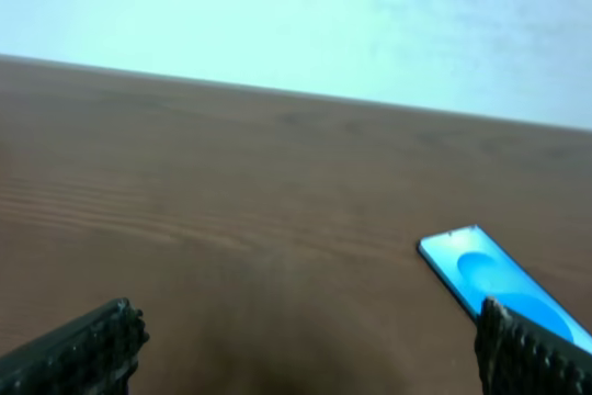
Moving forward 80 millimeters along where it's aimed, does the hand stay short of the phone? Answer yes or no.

yes

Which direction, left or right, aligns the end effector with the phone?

right

